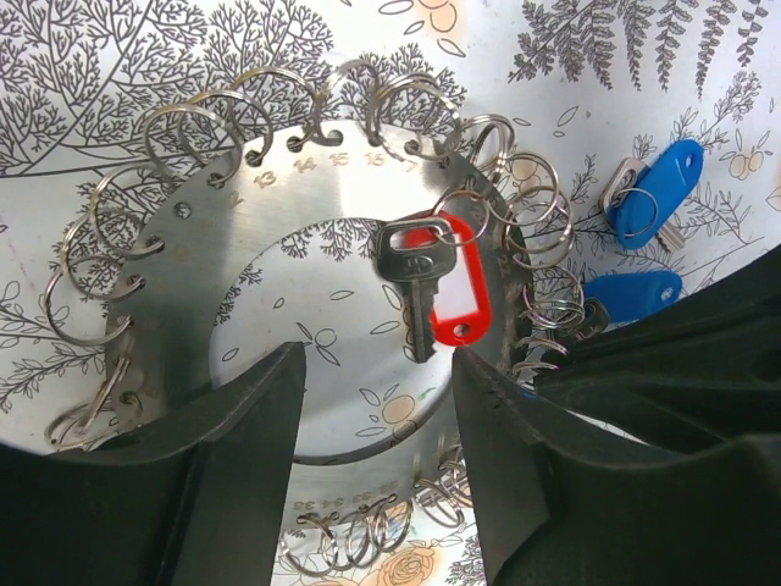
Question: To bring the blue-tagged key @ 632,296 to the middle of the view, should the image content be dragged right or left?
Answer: Left.

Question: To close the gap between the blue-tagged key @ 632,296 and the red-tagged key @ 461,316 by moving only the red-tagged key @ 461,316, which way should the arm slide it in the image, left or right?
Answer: Right.

